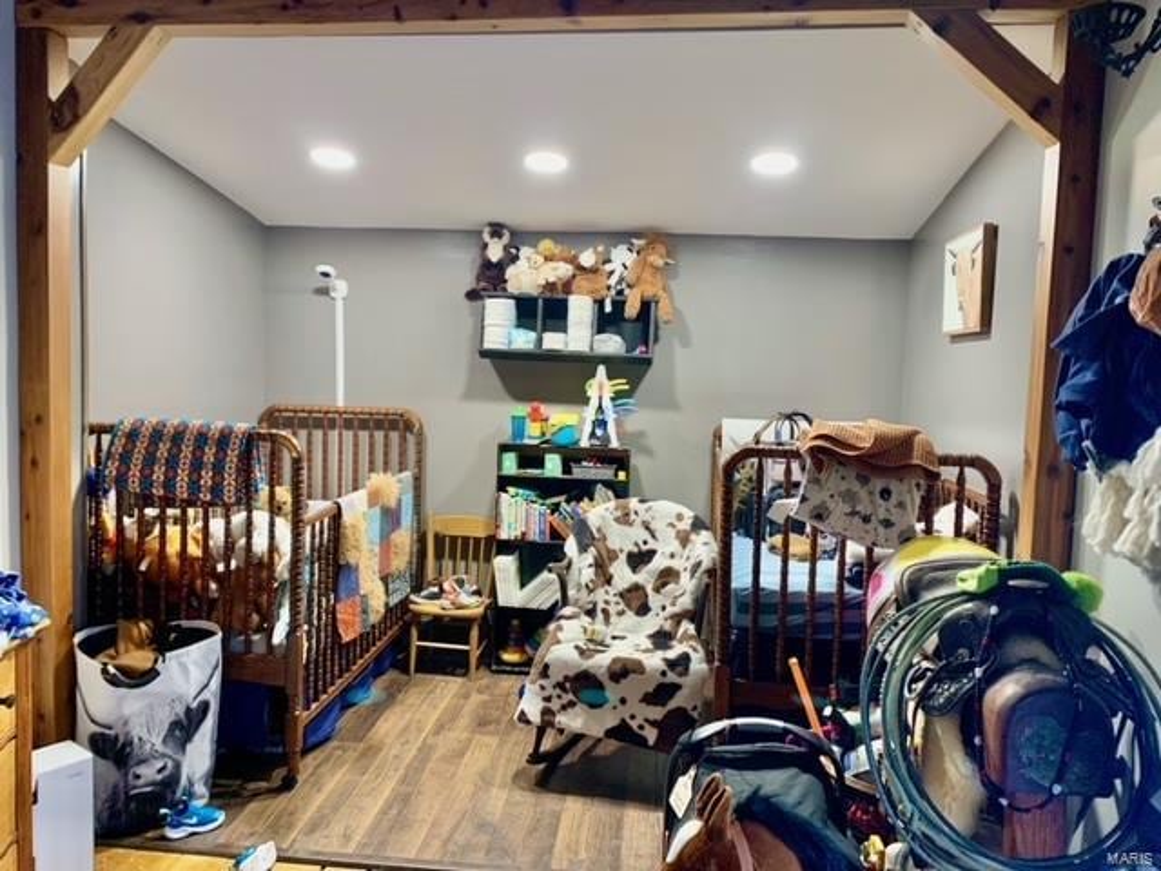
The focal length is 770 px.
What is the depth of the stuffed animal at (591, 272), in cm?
373.8
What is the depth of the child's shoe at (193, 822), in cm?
226.4
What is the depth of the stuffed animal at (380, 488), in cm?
327.2
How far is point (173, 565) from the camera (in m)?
2.510
